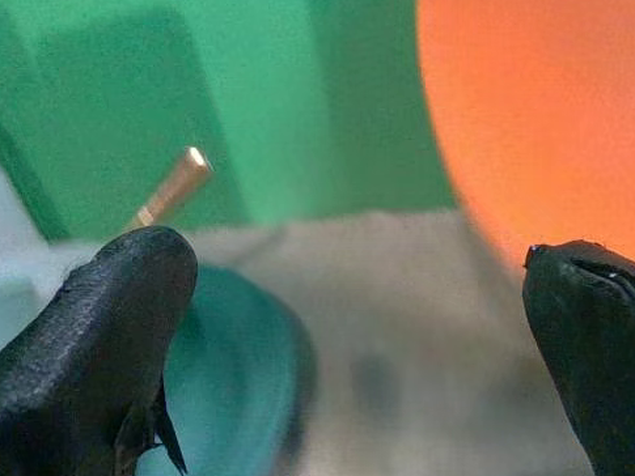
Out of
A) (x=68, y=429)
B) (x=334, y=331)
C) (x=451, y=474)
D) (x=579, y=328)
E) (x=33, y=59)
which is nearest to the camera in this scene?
(x=68, y=429)

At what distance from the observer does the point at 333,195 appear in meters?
0.397

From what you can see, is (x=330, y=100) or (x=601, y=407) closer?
(x=601, y=407)

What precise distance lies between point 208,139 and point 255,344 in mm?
180

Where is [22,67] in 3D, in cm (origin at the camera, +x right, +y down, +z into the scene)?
(-21.6, -12.6, 38.1)

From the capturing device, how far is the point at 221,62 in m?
0.357

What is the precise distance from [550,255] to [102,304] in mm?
71

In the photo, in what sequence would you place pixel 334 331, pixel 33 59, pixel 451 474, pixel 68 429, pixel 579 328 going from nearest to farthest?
pixel 68 429
pixel 579 328
pixel 451 474
pixel 334 331
pixel 33 59

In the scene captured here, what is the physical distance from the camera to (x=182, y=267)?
96 millimetres

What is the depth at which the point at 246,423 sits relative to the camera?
0.233 meters

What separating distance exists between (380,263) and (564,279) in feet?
0.856

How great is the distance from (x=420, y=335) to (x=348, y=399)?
0.171 ft

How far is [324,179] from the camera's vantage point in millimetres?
391

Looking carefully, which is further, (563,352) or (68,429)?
(563,352)

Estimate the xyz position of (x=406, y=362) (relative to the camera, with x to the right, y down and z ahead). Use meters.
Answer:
(0.044, 0.061, 0.265)

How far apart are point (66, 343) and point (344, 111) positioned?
0.318 meters

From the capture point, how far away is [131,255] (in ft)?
0.263

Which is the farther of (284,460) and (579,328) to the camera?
(284,460)

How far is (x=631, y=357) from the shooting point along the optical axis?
7.0 cm

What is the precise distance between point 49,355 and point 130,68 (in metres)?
0.351

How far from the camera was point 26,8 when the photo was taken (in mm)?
359

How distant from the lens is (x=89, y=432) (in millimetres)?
64

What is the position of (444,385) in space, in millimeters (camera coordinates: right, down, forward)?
(58, 68, 248)
